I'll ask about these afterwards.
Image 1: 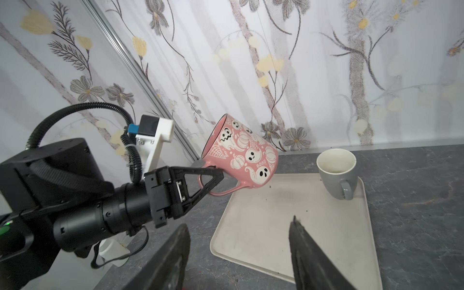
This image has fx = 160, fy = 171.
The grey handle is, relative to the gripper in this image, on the right.
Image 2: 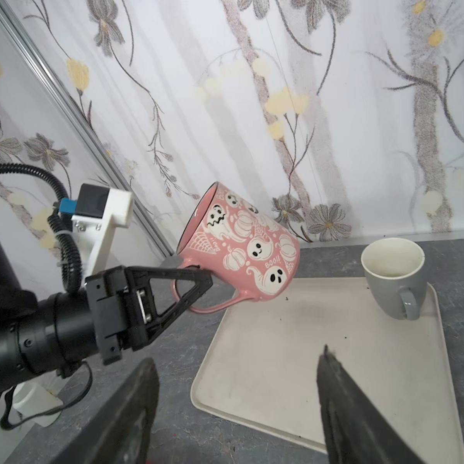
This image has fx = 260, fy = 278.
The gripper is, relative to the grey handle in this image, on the left.
